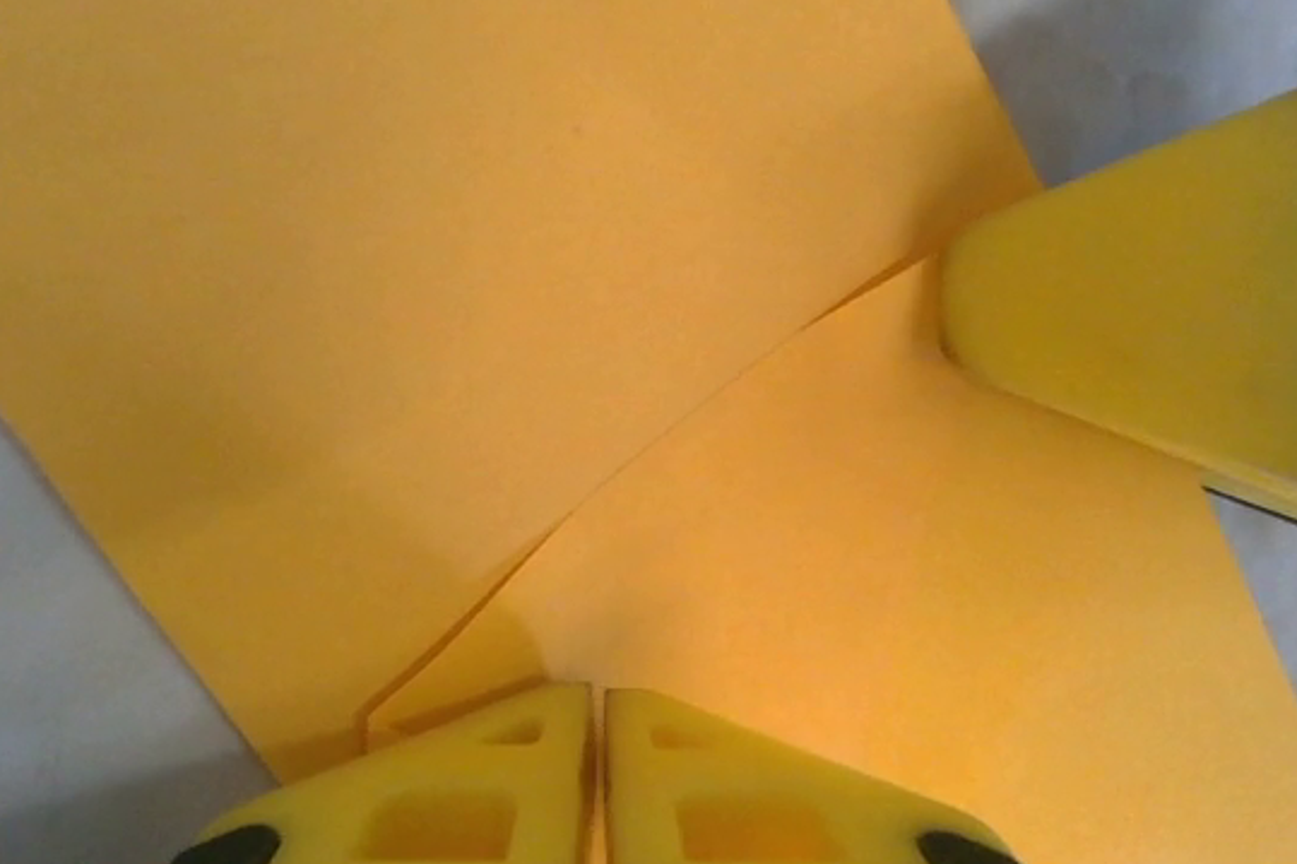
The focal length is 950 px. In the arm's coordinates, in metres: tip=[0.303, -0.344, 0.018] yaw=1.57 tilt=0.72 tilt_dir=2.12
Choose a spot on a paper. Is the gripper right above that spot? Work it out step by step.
Paper: pixel (910, 573)
Going straight down, the gripper lands at: (584, 726)
Offset right in the picture ≈ 0.044 m
Offset up in the picture ≈ 0.009 m
Picture right, in the arm's axes = (cos(yaw), sin(yaw)) = (cos(1.57), sin(1.57)) = (0.001, 1.000)
Picture up, in the arm's axes = (-sin(yaw), cos(yaw)) = (-1.000, 0.001)
Move = offset right * picture right + offset up * picture up = 0.044 * (0.001, 1.000) + 0.009 * (-1.000, 0.001) = (-0.009, 0.044) m
Goal = tip + move = (0.303, -0.344) + (-0.009, 0.044) = (0.294, -0.300) m
Distance to move = sqrt((-0.009)^2 + 0.044^2) = 0.045 m
Lined up (within 0.02 m)? 0.045 >= 0.02, so no
